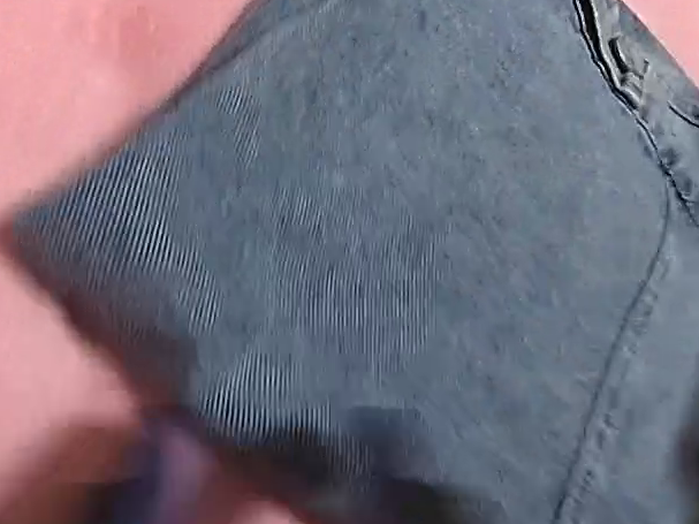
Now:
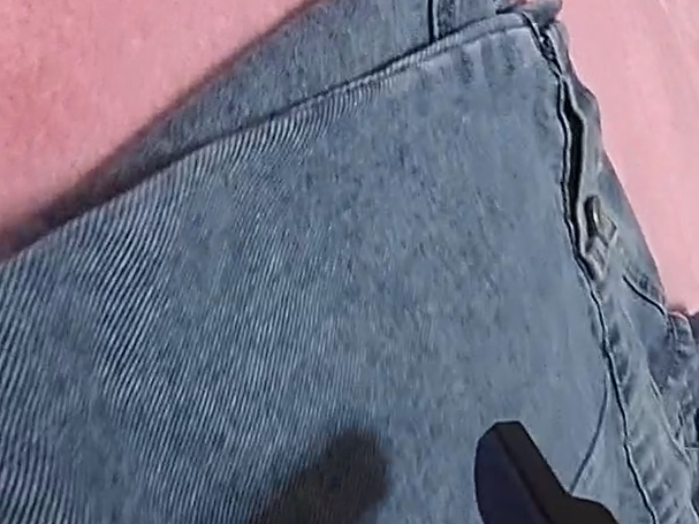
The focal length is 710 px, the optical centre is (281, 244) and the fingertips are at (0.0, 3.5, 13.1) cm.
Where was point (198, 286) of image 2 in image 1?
[285, 125]
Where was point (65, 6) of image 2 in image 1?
out of view
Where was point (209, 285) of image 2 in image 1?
[293, 124]
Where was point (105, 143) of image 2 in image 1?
[199, 52]
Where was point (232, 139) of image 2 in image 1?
[290, 25]
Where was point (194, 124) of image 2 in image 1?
[257, 23]
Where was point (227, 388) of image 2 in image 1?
[318, 195]
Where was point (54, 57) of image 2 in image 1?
[149, 3]
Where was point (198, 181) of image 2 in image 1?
[275, 53]
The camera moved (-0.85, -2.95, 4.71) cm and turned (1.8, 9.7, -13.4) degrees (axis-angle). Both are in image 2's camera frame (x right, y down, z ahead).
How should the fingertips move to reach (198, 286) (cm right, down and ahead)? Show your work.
Same point in image 1: (285, 125)
Lens distortion: small
Without the rotation = (285, 125) rotated by (-1.8, -9.7, 13.4) degrees = (190, 137)
Parallax in y = 137 - 286 = -149 px
Pixels from centre = 137 - 244 = -107 px
Depth = (focal length · move down - pixels from centre · move ahead) / parallax = (710 · (-2.95) - (-107) · 4.71) / (-149) = (-2094.5 - (-503.97)) / (-149) = -1590.53 / (-149) = 10.7 cm
Right of the camera = (x - centre x) · depth / focal length = (198 - 281) · 10.7 / 710 = -1.3 cm
Down from the camera = (y - centre y) · depth / focal length = (286 - 244) · 10.7 / 710 = 0.6 cm
From the fingertips = (right, down, depth) - fingertips = (-1.3, 0.6, 10.7) - (0.0, 3.5, 13.1) = (-1.3, -2.9, -2.4) cm
Between the fingers? no
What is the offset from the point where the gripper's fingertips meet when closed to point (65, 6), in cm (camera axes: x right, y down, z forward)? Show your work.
Same point in image 1: out of view, so can't triangulate
Depth ≈ 11.5 cm
Right of the camera ≈ -3.8 cm
Down from the camera ≈ -4.2 cm
From the fingertips = (right, down, depth) - fingertips = (-3.8, -4.2, 11.5) - (0.0, 3.5, 13.1) = (-3.8, -7.7, -1.6) cm
Between the fingers? no
